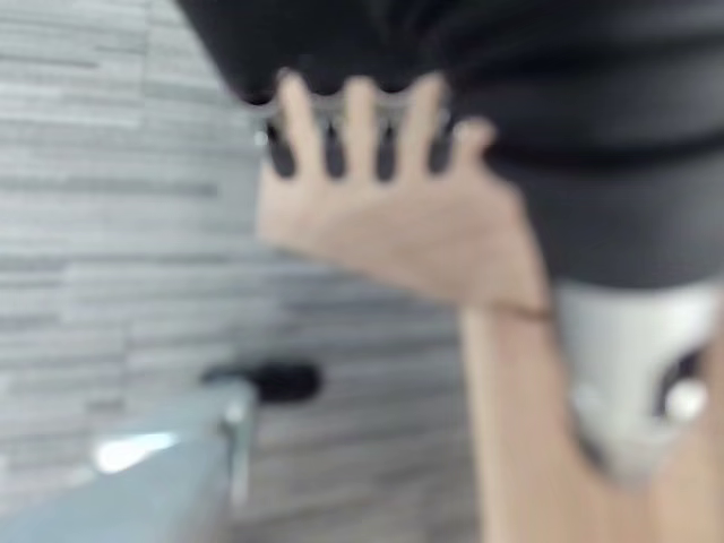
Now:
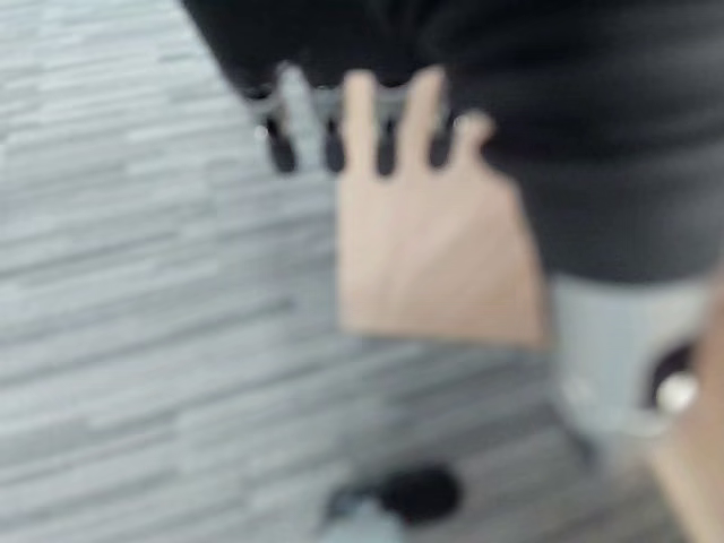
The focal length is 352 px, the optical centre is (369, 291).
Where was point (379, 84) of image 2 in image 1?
on the gripper
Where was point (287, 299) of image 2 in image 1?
[208, 182]
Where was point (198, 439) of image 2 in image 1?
[85, 293]
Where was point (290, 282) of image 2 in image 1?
[214, 165]
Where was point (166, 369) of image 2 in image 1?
[60, 216]
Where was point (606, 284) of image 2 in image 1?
moved
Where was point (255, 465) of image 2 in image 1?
[140, 329]
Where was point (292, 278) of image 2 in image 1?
[218, 162]
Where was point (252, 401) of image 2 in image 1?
[149, 272]
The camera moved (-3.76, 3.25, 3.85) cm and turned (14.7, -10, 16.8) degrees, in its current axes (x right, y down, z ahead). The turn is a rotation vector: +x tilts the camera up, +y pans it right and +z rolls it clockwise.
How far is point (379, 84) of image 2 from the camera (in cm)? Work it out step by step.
In image 1: it moves with the camera, so can't triangulate
Depth: about 9.4 cm
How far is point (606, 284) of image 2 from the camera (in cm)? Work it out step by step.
In image 1: it moved, so can't triangulate
Depth: about 11.1 cm
